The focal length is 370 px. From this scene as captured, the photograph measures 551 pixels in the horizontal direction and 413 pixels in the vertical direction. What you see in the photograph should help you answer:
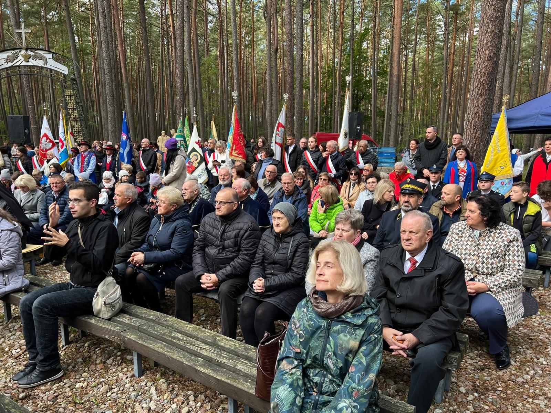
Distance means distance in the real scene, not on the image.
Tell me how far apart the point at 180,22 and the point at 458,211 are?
12.9 meters

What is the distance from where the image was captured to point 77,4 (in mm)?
21953

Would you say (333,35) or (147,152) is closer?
(147,152)

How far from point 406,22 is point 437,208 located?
2461 cm

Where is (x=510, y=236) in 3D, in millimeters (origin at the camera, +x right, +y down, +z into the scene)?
(2097, 269, 3295)

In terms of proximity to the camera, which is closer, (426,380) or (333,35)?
(426,380)

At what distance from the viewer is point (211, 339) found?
3072mm

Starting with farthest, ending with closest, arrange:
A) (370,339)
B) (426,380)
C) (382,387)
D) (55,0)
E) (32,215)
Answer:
(55,0) > (32,215) > (382,387) > (426,380) > (370,339)

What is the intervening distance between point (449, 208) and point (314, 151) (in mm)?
4438

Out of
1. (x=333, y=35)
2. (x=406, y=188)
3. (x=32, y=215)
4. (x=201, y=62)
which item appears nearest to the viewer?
(x=406, y=188)

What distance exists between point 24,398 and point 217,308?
82.8 inches

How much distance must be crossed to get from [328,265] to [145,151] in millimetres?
8512

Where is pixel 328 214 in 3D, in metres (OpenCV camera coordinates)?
(0.76, 0.11, 5.25)

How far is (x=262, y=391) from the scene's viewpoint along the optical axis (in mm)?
2254

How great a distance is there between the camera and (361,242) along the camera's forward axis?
347 centimetres

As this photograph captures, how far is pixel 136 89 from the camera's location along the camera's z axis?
33.2 metres

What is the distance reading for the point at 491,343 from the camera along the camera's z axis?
330 cm

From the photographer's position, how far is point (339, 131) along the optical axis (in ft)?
77.5

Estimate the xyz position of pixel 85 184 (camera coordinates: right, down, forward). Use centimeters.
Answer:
(-176, -20, 343)

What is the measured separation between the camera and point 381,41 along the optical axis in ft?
107

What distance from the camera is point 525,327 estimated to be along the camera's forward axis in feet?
13.3

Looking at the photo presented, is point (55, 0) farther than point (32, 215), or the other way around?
point (55, 0)

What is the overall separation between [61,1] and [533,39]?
3216cm
